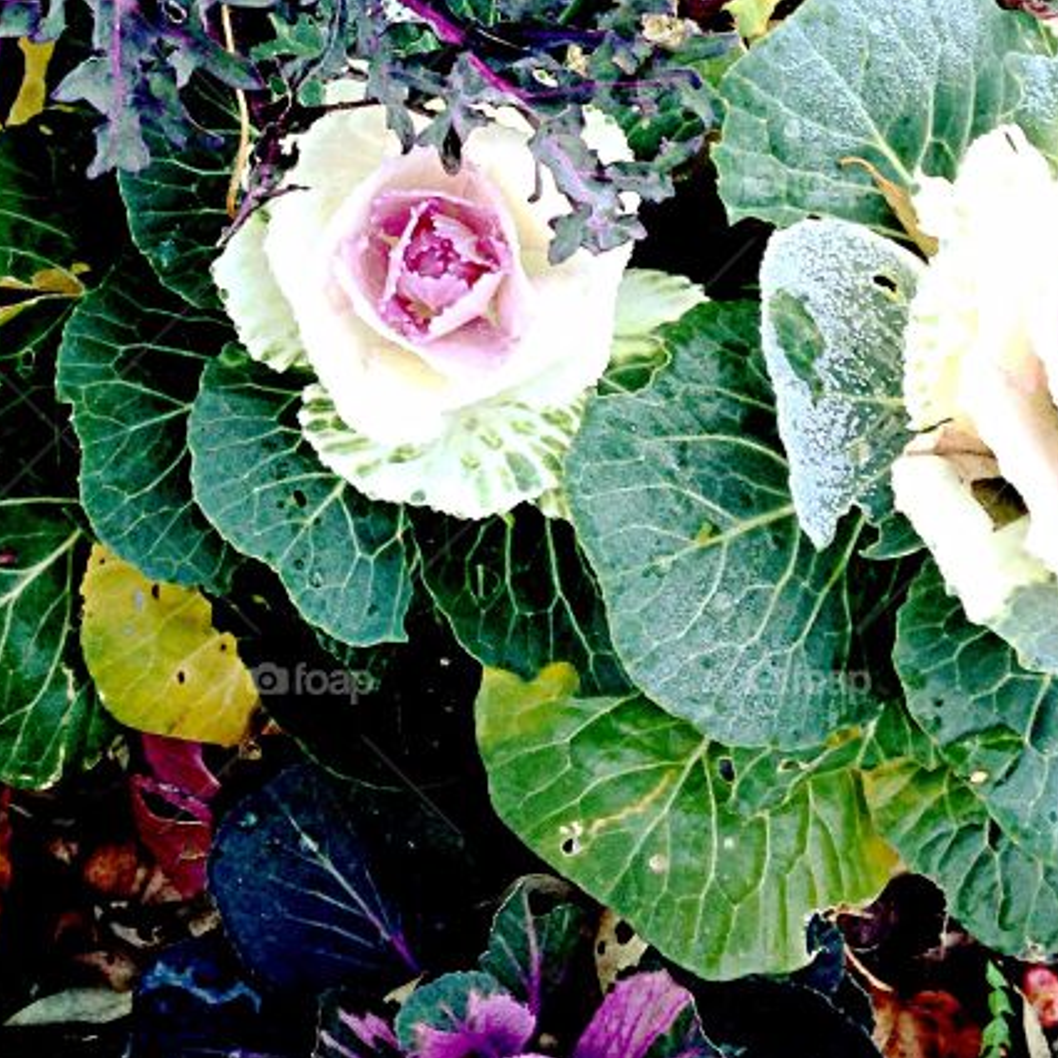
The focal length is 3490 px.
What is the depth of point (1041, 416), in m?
0.925
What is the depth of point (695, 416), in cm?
102.3
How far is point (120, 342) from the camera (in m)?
1.103
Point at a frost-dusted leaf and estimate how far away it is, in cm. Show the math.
Location: (715, 541)
Edge pixels: (670, 332), (772, 740)
Size in pixels = √((772 - 670)² + (740 - 332)²) = 421 px
Actual size ≈ 12.2 cm
Depth = focal length × actual size / size in pixels = 3490 × 12.2 / 421 = 101.1 cm
